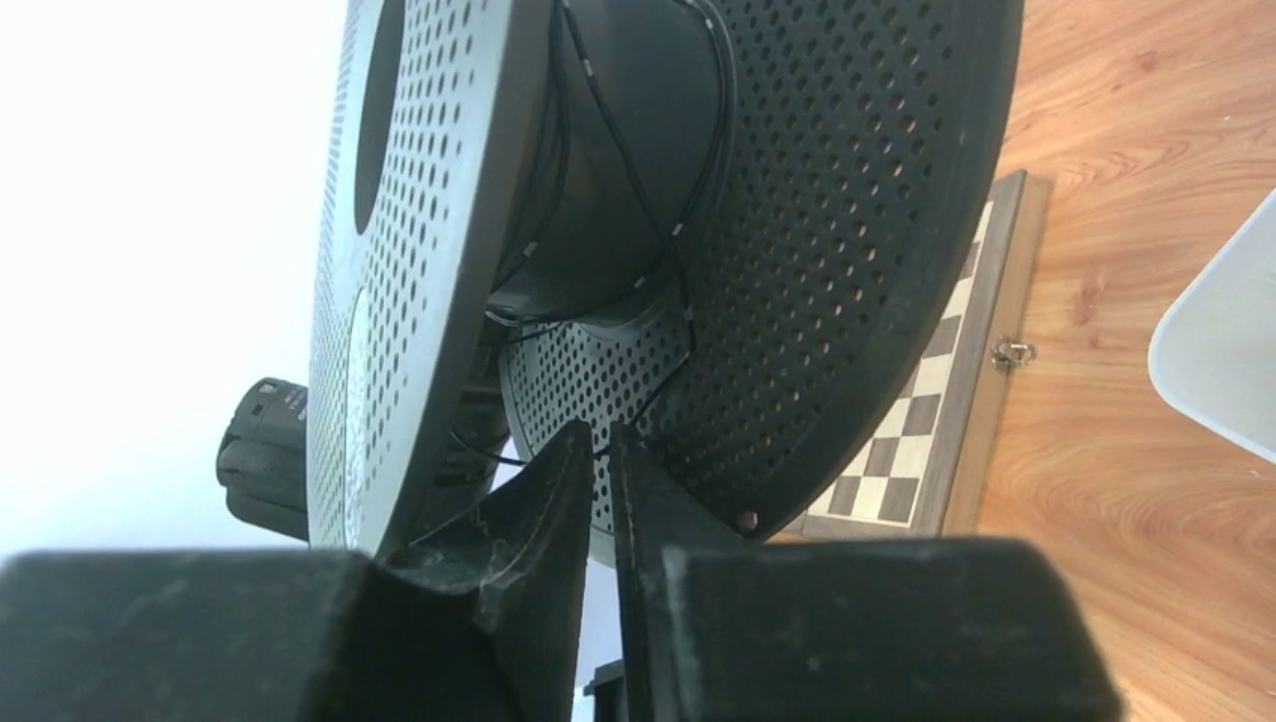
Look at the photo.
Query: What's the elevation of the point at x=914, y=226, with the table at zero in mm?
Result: 264 mm
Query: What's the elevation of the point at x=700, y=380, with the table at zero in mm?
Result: 270 mm
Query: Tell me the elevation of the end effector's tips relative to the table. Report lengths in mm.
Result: 278 mm
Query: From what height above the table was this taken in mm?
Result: 310 mm
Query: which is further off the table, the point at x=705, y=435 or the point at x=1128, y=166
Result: the point at x=705, y=435
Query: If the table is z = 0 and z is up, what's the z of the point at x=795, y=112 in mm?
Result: 280 mm
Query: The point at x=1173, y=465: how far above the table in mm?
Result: 0 mm
